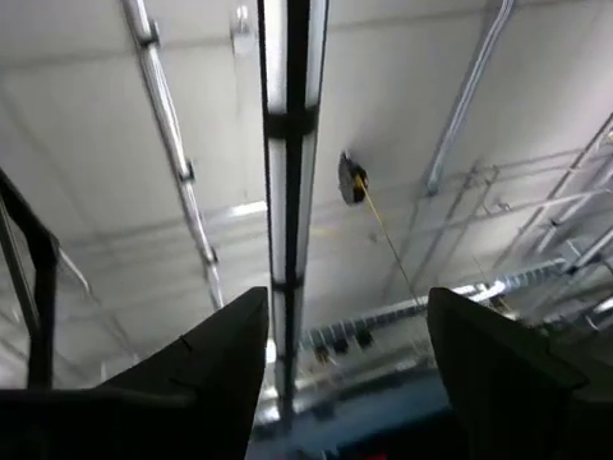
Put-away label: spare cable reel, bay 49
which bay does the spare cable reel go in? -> The spare cable reel goes in bay 49.
Camera-to-point at (399, 184) range? Reply in plain English. -> That's 330 cm.
Which is nearer to us in this shot, the point at (151, 404) or the point at (533, 317)? Reply in plain English. -> The point at (151, 404), by the look of it.
Where along the depth axis is the ceiling at (359, 271), counting from the camera? Reply in plain English. -> That's 409 cm.
What distance is the point at (294, 409) from the camera at? Reply in plain English. -> It's about 470 cm away.
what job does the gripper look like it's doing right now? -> No clear task is going on; the gripper looks idle with nothing held between its fingers.
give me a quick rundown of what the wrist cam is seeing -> The camera seems to be pointing up at a pale ceiling crossed by metal pipes and beams, with a dark object hanging near the middle and a yellow cord running from it. Two black gripper fingers show at the bottom with nothing between them. The image is fairly blurry.
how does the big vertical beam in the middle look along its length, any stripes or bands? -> dark lengthwise stripe between bright silver edges
